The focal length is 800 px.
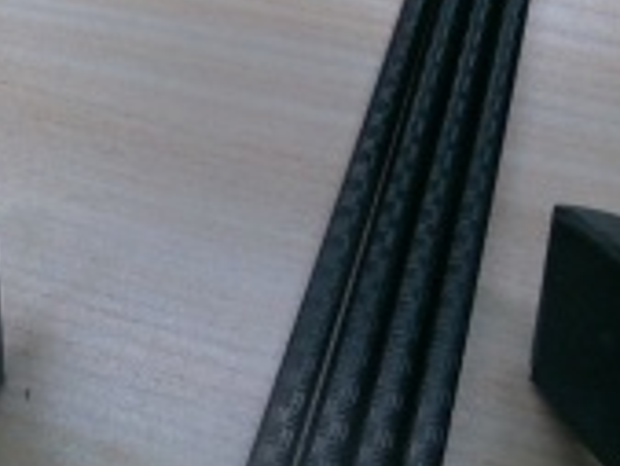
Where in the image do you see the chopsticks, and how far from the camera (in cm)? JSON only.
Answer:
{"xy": [412, 266], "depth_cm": 11.3}

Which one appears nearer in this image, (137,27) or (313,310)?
(313,310)

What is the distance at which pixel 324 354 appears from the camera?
0.106 meters

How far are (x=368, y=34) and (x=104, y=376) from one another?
2.80 inches

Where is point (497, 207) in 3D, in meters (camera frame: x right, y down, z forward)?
(0.027, -0.004, 0.122)

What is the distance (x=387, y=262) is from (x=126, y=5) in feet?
0.207

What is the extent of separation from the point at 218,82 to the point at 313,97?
15 mm

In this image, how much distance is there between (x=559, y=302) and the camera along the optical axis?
0.091 m

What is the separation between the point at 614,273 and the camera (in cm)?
8.2

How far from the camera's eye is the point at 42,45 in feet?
0.415

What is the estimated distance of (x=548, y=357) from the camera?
4.10 inches

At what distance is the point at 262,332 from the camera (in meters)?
0.108

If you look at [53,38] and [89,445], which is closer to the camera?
[89,445]

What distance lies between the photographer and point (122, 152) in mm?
119

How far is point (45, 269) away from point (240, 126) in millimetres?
37

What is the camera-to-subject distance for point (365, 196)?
0.118 meters

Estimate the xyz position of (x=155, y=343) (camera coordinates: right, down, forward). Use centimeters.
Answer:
(-2.1, 1.5, 10.5)
